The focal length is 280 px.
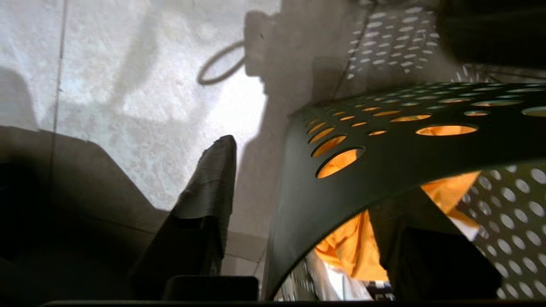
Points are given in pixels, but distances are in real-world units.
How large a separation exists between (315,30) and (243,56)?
100mm

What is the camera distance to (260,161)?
16.39 inches

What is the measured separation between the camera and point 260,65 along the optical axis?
369 mm

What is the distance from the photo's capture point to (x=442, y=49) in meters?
0.35

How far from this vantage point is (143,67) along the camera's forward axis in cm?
36.8

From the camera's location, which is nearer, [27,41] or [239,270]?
[27,41]

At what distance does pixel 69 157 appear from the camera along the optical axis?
1.337 feet

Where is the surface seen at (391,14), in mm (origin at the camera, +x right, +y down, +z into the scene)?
(148, -177, 346)

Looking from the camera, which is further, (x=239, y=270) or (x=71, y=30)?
(x=239, y=270)

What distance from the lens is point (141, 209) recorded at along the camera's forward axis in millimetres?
440

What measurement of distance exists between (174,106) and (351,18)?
0.868ft

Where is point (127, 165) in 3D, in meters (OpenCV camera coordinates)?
(-0.223, 0.017, 0.413)

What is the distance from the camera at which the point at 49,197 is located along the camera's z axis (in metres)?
0.43

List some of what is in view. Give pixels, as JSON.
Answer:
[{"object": "green perforated wall", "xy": [383, 162]}, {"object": "clothes", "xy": [350, 247]}]

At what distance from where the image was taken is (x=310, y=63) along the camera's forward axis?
368 mm

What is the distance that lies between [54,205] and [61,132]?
128mm

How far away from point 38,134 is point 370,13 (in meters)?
0.49
